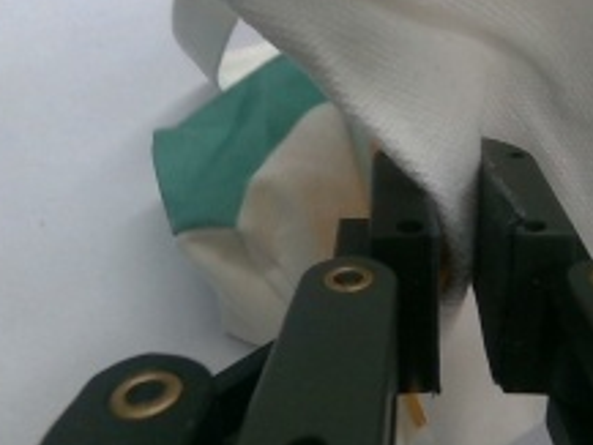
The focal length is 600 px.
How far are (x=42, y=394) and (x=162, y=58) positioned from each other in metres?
0.149

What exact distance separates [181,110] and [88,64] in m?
0.046

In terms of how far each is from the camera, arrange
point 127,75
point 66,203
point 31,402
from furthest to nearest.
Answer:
point 127,75
point 66,203
point 31,402

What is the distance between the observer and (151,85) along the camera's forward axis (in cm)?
26.1

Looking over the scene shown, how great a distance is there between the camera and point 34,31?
0.276m

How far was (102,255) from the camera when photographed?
21.1 cm

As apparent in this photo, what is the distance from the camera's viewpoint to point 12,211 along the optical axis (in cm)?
22.0

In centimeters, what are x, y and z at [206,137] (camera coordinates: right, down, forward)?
(-2.6, -2.6, 19.0)

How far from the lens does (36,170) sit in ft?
0.757

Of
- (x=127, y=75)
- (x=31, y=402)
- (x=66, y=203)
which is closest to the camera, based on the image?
(x=31, y=402)

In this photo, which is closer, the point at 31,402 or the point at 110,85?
the point at 31,402

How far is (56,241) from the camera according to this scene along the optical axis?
21.4 centimetres

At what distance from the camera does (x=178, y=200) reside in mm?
177

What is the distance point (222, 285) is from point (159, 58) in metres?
0.138

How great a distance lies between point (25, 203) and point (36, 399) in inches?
2.80

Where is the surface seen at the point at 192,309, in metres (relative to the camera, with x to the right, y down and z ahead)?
(-0.032, 0.028, 0.201)

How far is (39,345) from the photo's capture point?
19.3 centimetres

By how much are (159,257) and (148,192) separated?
0.029m

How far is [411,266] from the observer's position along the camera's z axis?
82 mm

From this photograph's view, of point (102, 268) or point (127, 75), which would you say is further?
point (127, 75)

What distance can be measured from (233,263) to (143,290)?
0.050 metres

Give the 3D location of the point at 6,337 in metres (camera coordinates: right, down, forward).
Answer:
(-0.083, 0.034, 0.194)
